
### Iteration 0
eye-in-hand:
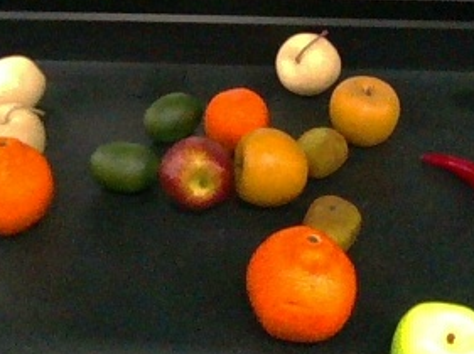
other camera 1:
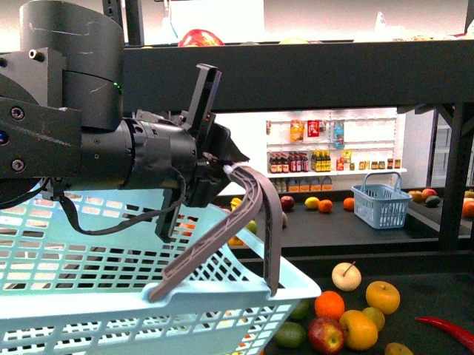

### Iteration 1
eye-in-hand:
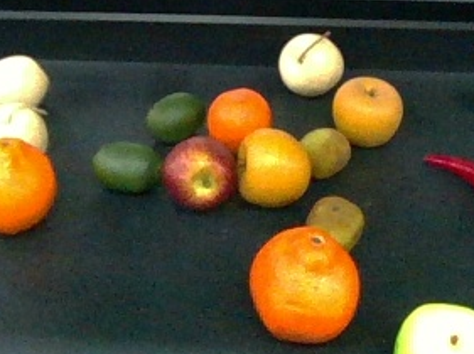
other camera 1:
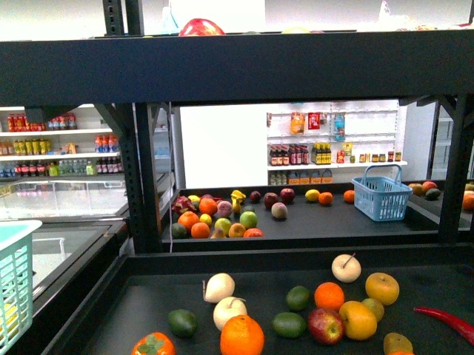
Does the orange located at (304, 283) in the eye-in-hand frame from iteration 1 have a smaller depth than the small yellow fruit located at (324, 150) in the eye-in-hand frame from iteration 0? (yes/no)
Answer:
yes
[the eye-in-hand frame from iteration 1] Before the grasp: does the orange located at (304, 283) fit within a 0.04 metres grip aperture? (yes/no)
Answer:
no
